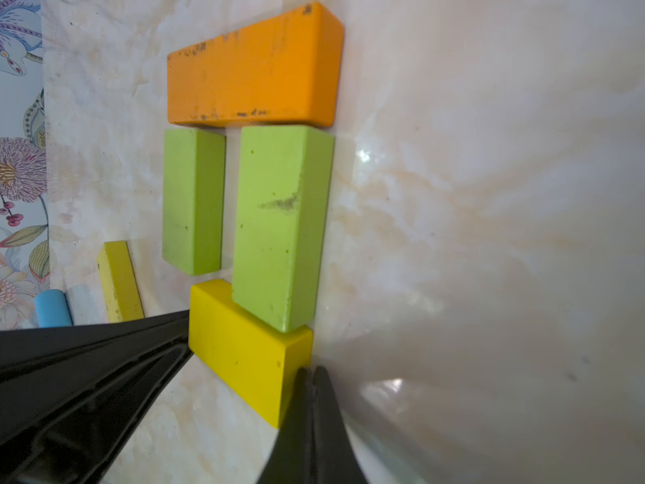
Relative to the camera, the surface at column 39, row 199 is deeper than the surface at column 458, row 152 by 0.359 m.
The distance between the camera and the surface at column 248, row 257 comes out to 0.092 m.
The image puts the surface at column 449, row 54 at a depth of 0.065 m.
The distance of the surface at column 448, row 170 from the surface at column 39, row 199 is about 0.606 m.
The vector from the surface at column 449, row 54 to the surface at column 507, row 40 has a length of 0.012 m.
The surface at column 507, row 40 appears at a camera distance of 0.058 m.
